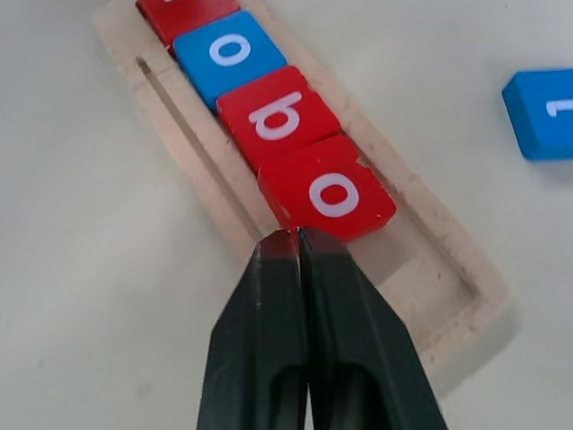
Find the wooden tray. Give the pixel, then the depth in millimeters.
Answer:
[429,269], 116 millimeters

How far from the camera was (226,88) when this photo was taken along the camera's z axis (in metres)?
0.132

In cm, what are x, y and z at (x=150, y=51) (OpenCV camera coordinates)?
(-5.3, -6.3, 14.7)

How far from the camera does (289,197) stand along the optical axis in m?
0.113

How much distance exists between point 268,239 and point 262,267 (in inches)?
0.49

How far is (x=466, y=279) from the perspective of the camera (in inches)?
4.49

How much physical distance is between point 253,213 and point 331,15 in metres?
0.102

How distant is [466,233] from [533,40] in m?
0.105

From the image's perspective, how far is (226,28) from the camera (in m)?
0.142

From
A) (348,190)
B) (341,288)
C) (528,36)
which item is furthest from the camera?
(528,36)

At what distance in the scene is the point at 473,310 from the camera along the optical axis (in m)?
0.112

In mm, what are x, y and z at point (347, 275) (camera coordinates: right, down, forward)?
(11, 11, 73)

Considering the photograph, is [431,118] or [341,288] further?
[431,118]

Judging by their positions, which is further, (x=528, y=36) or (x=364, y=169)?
(x=528, y=36)

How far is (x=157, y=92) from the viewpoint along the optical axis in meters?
0.143

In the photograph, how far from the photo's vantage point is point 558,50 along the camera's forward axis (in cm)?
16.4

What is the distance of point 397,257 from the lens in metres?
0.118

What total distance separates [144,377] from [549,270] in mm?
136
